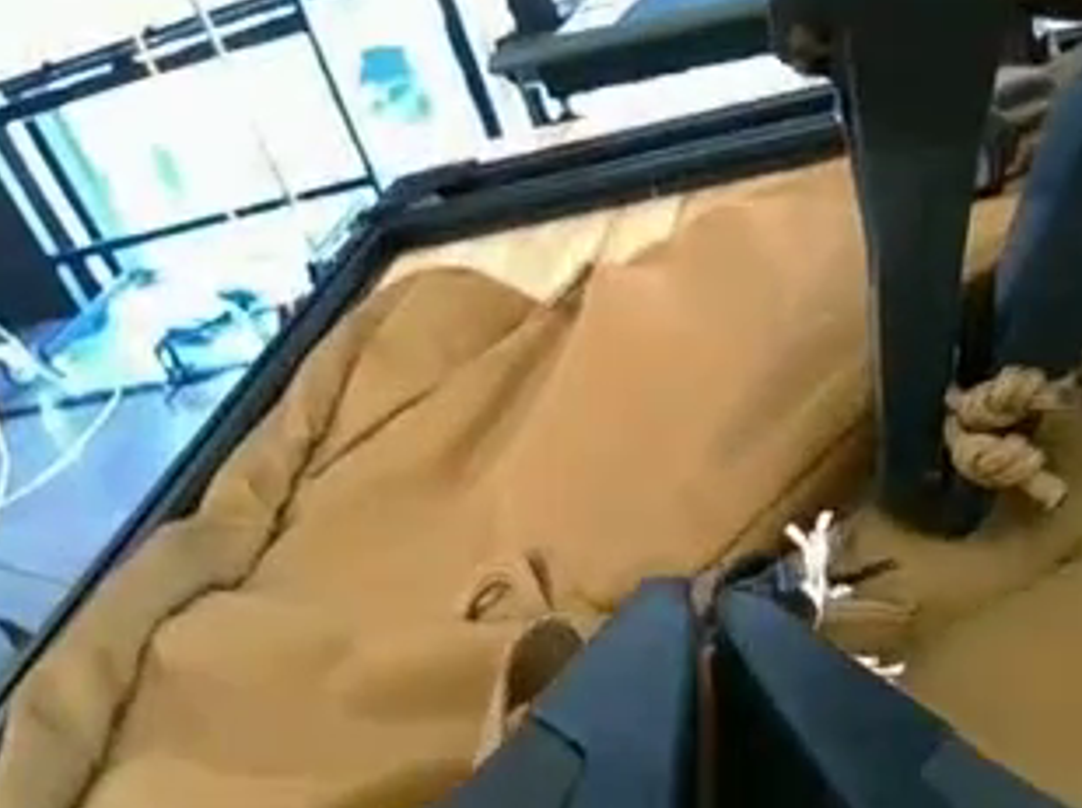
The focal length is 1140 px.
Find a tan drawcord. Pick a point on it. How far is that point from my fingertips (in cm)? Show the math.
Where the fingertips would meet: pixel (700, 646), depth: about 11.0 cm
Tan drawcord: pixel (999, 459), depth: about 17.9 cm
Forward = object depth - fingertip depth = 17.9 - 11.0 = 6.9 cm
Right of the fingertips: about 5.4 cm
Down from the fingertips: about -1.7 cm
Distance = sqrt(forward^2 + right^2 + down^2) = sqrt(6.9^2 + 5.4^2 + (-1.7)^2) = 8.9 cm
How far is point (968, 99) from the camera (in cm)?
15.9
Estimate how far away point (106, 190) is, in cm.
336.5
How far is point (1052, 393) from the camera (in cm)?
17.6
